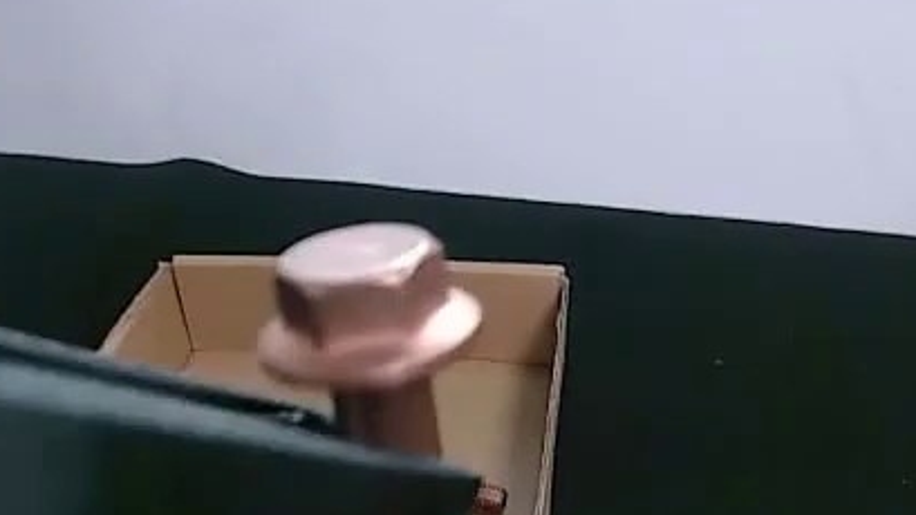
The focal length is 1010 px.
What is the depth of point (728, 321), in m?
0.414
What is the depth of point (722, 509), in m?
0.333
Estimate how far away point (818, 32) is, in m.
0.417
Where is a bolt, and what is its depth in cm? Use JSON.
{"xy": [370, 321], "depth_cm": 8.4}
